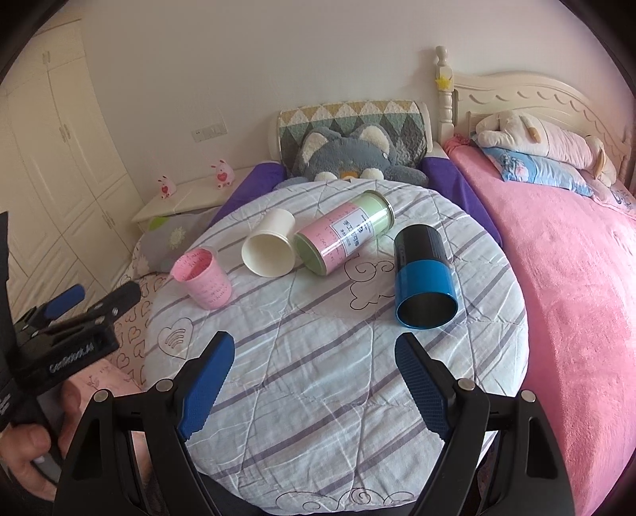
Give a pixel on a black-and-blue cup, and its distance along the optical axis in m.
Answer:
[423,278], 0.217 m

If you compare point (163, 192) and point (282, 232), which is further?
point (163, 192)

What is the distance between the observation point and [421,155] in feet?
2.94

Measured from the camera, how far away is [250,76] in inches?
37.29

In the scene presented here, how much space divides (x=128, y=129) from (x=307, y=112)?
1.42 meters

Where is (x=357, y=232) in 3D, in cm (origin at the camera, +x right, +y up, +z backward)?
(5.5, 5.0, -30.2)

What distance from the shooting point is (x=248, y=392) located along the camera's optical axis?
0.747 feet

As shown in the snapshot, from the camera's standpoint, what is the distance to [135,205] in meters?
1.62

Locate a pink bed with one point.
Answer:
(576, 278)

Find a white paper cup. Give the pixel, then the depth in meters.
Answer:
(270,249), 0.325 meters

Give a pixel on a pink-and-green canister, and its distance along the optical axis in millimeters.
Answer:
(346, 237), 295 millimeters

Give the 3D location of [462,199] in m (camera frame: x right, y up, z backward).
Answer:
(0.455, 0.224, -0.627)

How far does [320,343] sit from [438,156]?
979 mm

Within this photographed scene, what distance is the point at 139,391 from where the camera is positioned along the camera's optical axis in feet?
1.67

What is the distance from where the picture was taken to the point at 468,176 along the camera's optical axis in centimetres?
75.8

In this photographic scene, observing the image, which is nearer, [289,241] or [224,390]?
[224,390]

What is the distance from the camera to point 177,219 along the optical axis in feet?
3.74

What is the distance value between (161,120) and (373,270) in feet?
5.61

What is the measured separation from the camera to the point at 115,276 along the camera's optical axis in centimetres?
147.4

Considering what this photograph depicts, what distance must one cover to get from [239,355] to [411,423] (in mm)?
196

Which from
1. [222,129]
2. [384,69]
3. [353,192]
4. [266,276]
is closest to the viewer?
[266,276]
